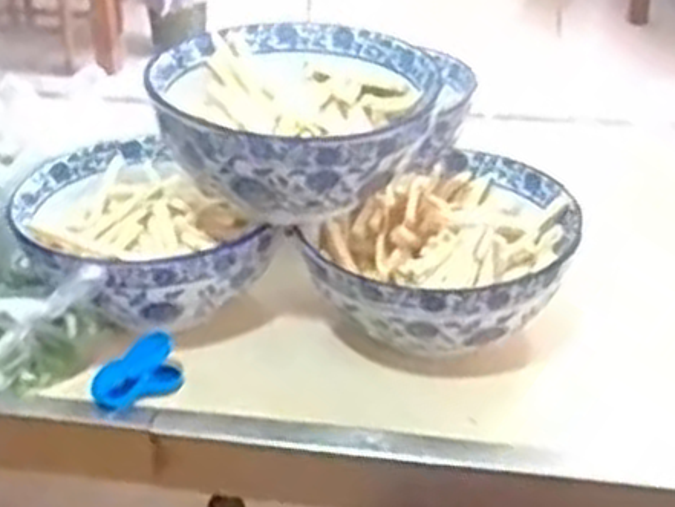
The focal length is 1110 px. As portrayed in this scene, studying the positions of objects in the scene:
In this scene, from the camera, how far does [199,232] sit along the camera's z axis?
31.87 inches

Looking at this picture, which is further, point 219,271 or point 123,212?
point 123,212

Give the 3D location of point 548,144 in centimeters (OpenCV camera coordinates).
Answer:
(22.3, -11.6, 118.5)

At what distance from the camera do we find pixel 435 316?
69.5cm

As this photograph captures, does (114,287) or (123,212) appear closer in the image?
(114,287)

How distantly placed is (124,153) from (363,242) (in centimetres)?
20.7

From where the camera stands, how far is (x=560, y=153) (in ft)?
3.825

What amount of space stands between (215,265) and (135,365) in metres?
0.082

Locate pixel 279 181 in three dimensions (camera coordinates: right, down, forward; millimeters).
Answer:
(-35, -44, 673)

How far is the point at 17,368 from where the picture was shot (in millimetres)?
732

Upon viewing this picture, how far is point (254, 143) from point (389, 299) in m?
0.128

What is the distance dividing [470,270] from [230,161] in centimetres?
18.5

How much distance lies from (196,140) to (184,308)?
0.127 m

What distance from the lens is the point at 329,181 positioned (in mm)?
678

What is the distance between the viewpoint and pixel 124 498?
91.7 centimetres

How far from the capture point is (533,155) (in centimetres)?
117.1

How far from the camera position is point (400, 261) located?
766 mm

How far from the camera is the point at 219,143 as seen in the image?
66.9cm

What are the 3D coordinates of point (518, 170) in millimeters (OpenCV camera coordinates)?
(132, -61, 820)

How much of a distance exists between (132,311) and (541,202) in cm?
29.7
